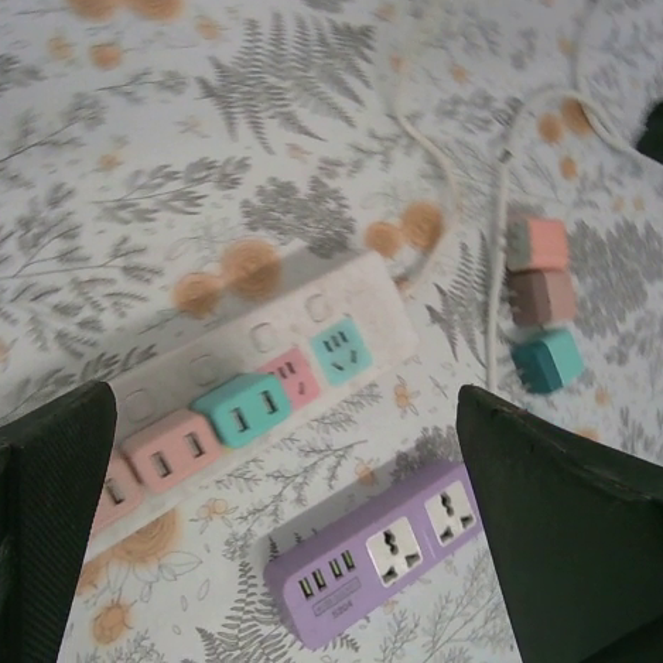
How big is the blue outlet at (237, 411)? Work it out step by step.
True size ≈ 4.1 cm
Edges: (214, 426), (280, 384)
Size in pixels = √((280 - 214)² + (426 - 384)²) = 78 px
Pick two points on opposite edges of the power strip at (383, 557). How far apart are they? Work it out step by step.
True size ≈ 5.5 cm
Edges: (352, 512), (403, 586)
Size in pixels = √((403 - 352)² + (586 - 512)²) = 90 px
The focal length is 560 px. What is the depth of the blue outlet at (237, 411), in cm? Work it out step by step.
Depth = focal length × true size / size in pixels = 560 × 4.1 / 78 = 29.4 cm
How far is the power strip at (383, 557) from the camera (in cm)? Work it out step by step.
Depth = focal length × true size / size in pixels = 560 × 5.5 / 90 = 34.2 cm
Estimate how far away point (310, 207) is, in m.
0.393
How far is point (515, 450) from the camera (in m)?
0.109
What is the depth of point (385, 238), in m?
0.413
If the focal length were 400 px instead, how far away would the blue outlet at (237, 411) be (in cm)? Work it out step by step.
Depth = focal length × true size / size in pixels = 400 × 4.1 / 78 = 21.0 cm
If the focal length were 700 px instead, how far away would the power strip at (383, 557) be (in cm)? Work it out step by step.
Depth = focal length × true size / size in pixels = 700 × 5.5 / 90 = 42.8 cm
